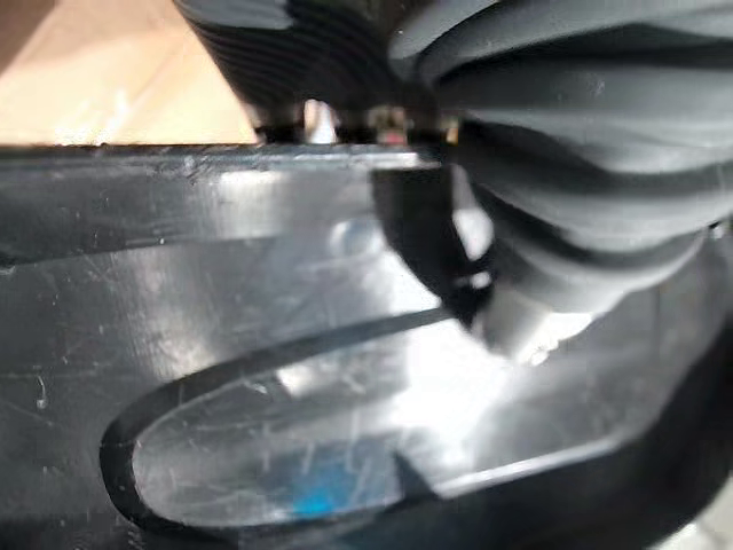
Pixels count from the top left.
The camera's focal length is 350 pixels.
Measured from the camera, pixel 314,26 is 6.2 cm away.
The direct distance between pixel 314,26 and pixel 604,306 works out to 7.6 cm.
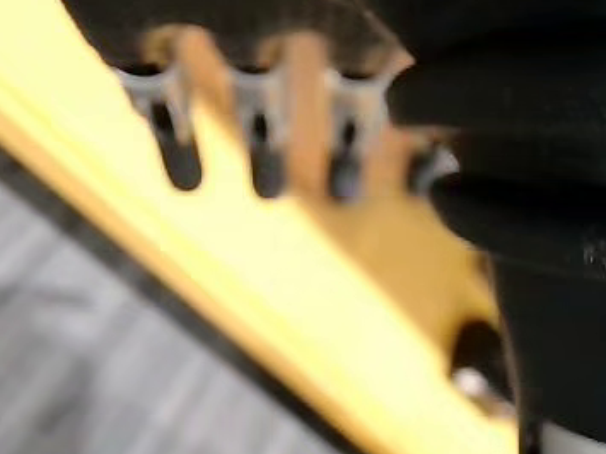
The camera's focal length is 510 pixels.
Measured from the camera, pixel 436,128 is 6.6 cm away.
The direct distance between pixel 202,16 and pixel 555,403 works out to 8.2 cm.
